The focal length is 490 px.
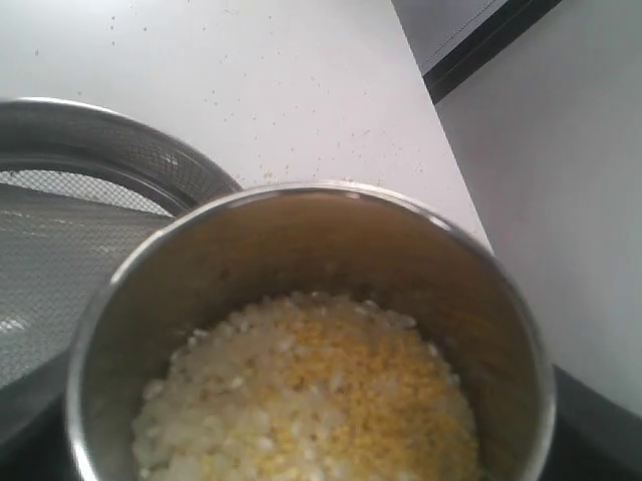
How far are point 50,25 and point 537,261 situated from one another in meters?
0.840

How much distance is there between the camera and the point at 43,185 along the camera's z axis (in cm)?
25.7

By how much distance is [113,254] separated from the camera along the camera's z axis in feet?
0.904

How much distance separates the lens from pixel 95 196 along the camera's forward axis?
0.921 ft

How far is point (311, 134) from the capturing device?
0.471 meters

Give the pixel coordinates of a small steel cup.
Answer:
(507, 311)

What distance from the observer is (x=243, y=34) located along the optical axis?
49.6 centimetres

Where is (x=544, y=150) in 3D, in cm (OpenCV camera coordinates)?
(41.6, -13.4, 92.9)

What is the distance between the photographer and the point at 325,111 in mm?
508

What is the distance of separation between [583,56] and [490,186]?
11.02 inches

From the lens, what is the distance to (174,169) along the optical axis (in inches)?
11.05

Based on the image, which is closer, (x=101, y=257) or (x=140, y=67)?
(x=101, y=257)

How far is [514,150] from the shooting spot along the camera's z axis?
0.968 meters

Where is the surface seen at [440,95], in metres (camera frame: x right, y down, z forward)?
(0.258, -0.274, 1.070)

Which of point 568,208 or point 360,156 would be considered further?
point 568,208

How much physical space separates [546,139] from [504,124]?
89 mm

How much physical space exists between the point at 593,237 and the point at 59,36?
2.739 feet

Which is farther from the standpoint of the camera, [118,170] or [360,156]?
[360,156]
